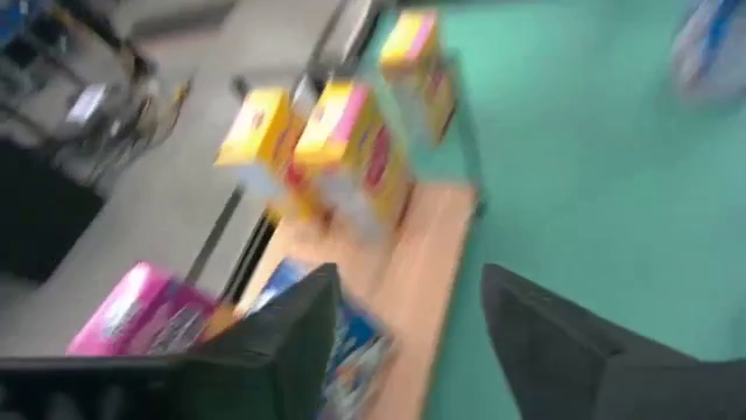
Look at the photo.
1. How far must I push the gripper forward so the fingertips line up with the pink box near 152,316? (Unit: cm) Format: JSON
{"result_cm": 10.3}
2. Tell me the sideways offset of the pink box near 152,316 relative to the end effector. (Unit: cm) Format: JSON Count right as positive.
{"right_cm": -15.2}
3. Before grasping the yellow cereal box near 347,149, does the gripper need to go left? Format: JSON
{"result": true}
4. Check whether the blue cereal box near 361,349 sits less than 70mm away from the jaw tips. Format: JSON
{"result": false}
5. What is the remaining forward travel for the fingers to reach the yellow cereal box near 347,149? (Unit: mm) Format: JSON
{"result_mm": 155}
